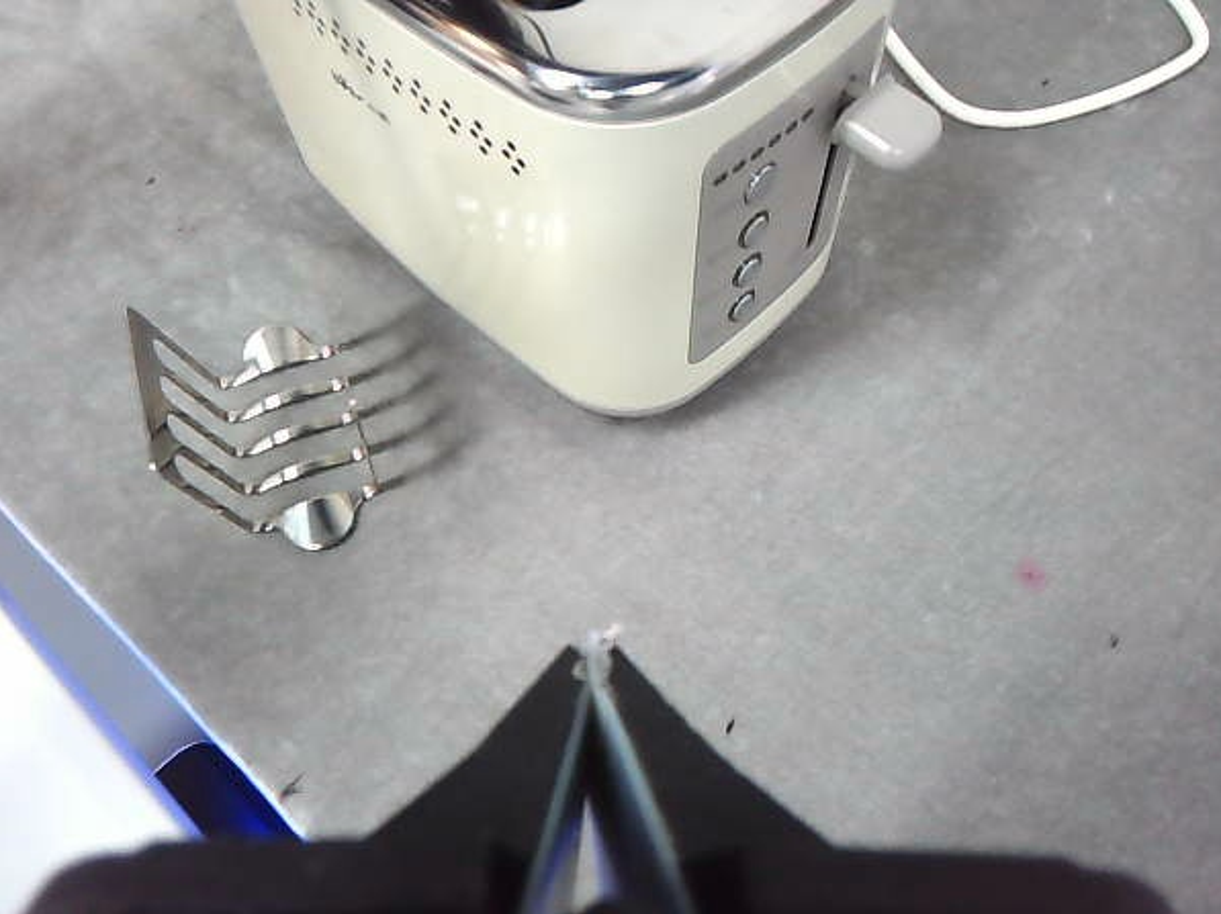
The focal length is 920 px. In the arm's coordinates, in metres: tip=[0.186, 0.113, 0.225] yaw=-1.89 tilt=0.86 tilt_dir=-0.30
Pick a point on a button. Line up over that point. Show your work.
Button: at (757, 225)
Spot straight below the gripper: (605, 852)
Error right in the image ≈ 0.051 m
Error up in the image ≈ 0.187 m
Image right, in the arm's axes = (cos(yaw), sin(yaw)) = (cos(-1.89), sin(-1.89)) = (-0.314, -0.949)
Image up, in the arm's axes = (-sin(yaw), cos(yaw)) = (0.949, -0.314)
Move = error right × image right + error up × image up = 0.051 × (-0.314, -0.949) + 0.187 × (0.949, -0.314) = (0.161, -0.107) m
Target = tip + move = (0.186, 0.113) + (0.161, -0.107) = (0.347, 0.006) m
Distance to move = √(0.161² + (-0.107)²) = 0.193 m
Lined up before moving (within 0.02 m)? 0.193 ≥ 0.02, so no
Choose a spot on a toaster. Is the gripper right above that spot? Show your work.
Toaster: at (612, 178)
Spot straight below the gripper: (605, 852)
Error right in the image ≈ 0.001 m
Error up in the image ≈ 0.163 m
Image right, in the arm's axes = (cos(yaw), sin(yaw)) = (cos(-1.89), sin(-1.89)) = (-0.314, -0.949)
Image up, in the arm's axes = (-sin(yaw), cos(yaw)) = (0.949, -0.314)
Move = error right × image right + error up × image up = 0.001 × (-0.314, -0.949) + 0.163 × (0.949, -0.314) = (0.154, -0.052) m
Target = tip + move = (0.186, 0.113) + (0.154, -0.052) = (0.340, 0.061) m
Distance to move = √(0.154² + (-0.052)²) = 0.163 m
Lined up (within 0.02 m)? 0.163 ≥ 0.02, so no
